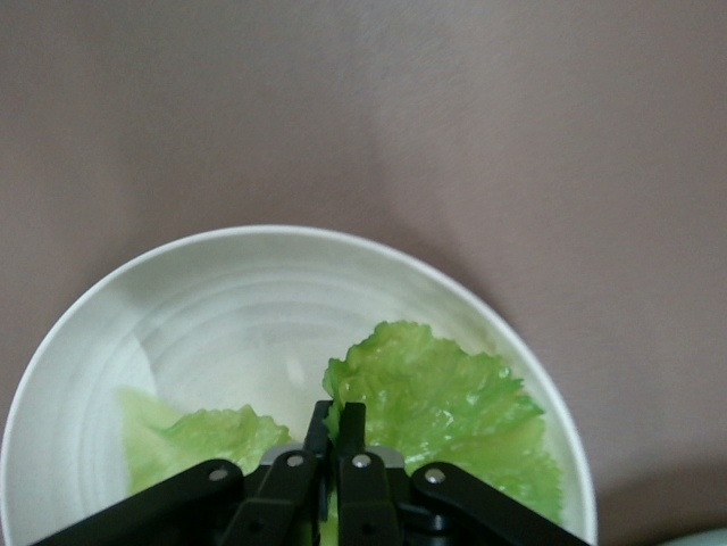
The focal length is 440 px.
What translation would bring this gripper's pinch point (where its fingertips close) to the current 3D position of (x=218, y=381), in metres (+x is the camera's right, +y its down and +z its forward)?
(-0.051, -0.019, 0.017)

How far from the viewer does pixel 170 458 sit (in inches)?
7.14

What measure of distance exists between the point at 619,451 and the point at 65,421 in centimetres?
22.5

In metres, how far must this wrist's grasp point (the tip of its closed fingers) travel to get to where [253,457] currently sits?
0.04

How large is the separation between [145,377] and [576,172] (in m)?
0.19

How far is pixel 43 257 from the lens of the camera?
0.633 ft

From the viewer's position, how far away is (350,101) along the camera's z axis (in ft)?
0.57

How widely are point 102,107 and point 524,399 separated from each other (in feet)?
0.67

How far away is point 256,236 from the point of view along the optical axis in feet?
0.50

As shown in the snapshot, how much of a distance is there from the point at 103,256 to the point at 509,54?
18.6cm

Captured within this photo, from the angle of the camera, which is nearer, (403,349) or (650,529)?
(403,349)

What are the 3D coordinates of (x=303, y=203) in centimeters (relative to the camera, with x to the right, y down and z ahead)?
(-2.6, -3.0, 18.0)

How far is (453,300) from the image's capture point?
16.2cm

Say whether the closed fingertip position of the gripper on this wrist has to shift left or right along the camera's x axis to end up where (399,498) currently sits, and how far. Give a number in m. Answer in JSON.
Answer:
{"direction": "right", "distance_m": 0.018}

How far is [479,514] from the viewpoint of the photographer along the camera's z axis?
9.7 cm

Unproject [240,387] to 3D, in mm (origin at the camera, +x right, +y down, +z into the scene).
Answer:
(-52, 45, 181)

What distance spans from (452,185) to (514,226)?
0.095 ft

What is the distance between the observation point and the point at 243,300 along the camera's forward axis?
0.571 feet

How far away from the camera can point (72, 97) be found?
7.22 inches

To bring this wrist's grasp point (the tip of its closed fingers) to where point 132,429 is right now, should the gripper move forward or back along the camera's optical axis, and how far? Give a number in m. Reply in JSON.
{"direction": "forward", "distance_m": 0.019}

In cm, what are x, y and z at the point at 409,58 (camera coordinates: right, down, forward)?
(1.6, -8.5, 17.0)

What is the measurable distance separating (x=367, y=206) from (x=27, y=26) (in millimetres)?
159

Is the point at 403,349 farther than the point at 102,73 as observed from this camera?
No

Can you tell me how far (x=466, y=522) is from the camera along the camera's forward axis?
96 millimetres
